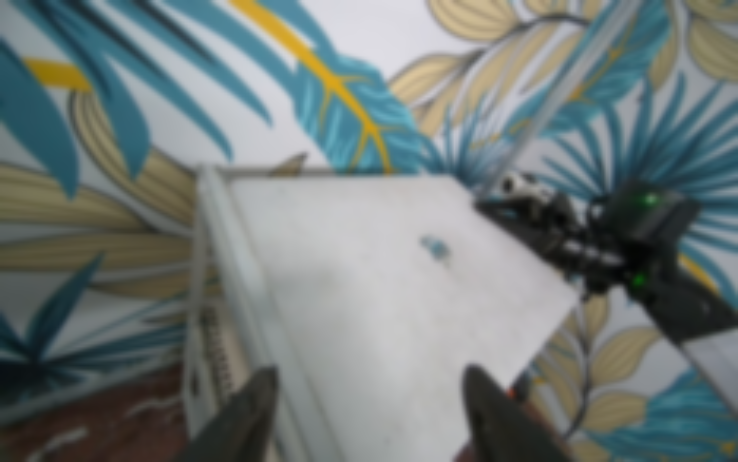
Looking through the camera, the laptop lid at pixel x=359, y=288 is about 18 centimeters away.
